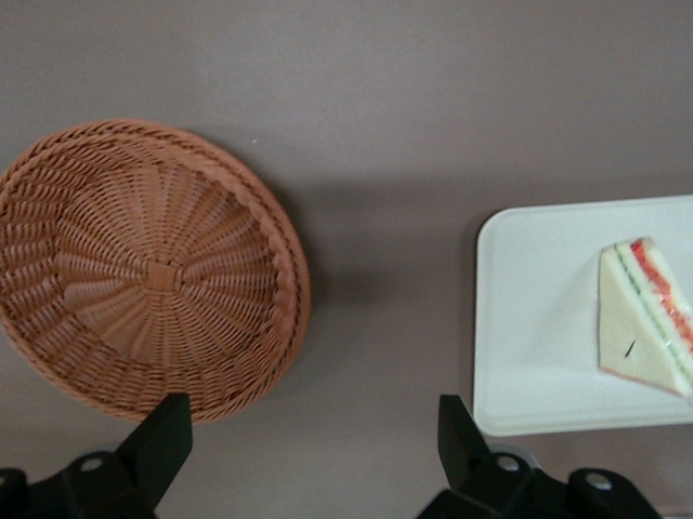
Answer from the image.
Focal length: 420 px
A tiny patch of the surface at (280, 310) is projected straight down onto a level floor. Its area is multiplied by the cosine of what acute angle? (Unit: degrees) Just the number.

60

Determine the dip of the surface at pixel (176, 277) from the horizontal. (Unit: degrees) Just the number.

1

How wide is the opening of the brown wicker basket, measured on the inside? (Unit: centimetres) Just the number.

26.9

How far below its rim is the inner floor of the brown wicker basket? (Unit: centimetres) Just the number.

4.5

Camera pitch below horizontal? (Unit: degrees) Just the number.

73

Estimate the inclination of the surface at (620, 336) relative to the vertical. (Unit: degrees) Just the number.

6

